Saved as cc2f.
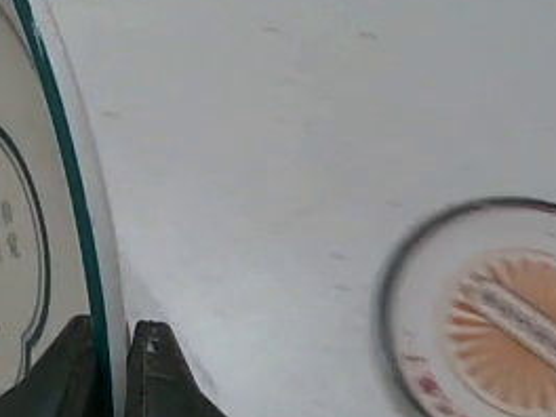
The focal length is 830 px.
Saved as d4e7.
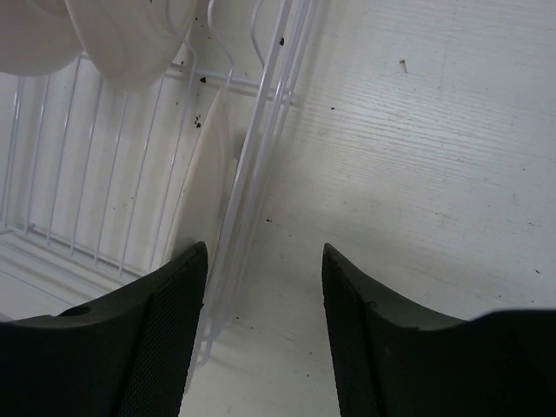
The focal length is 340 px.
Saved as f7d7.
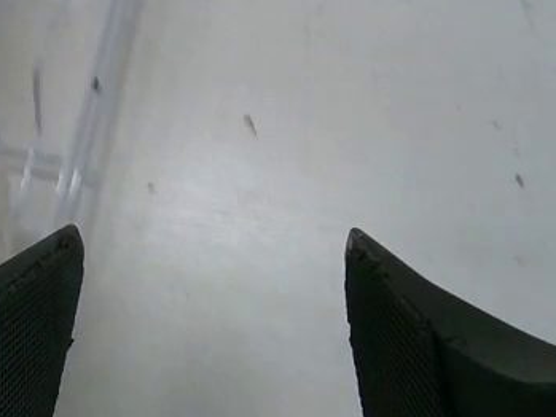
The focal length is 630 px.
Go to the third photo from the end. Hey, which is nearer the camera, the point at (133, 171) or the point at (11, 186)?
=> the point at (11, 186)
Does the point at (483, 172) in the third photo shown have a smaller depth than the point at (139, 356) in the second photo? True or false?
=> false
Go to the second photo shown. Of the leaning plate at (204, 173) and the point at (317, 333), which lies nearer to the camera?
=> the leaning plate at (204, 173)
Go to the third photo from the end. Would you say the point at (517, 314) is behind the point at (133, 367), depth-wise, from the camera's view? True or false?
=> true
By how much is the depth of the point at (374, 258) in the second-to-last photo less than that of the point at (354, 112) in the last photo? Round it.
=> 6 cm
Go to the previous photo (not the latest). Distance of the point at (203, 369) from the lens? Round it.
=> about 32 cm
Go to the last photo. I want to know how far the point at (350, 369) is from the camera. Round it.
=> about 30 cm
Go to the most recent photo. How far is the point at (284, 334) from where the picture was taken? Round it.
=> about 30 cm
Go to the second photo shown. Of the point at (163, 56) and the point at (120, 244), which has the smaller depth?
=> the point at (163, 56)
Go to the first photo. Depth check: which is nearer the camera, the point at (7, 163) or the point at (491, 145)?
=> the point at (7, 163)
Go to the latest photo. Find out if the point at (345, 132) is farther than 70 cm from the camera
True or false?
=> false
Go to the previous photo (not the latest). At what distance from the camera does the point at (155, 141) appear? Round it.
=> about 32 cm
